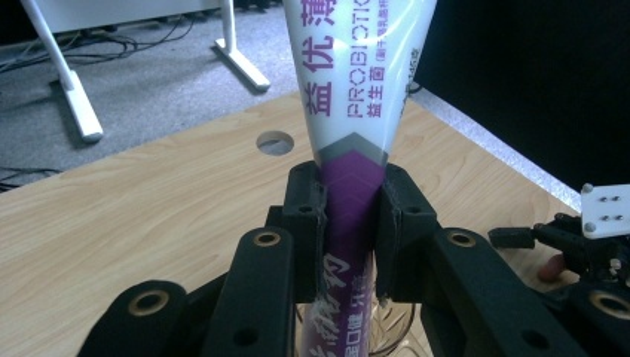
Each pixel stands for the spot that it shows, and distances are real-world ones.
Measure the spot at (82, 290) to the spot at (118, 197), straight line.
0.10 meters

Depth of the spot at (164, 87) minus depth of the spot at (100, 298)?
1.18 meters

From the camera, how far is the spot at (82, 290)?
0.28 meters

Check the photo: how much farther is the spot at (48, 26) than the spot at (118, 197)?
0.87 meters

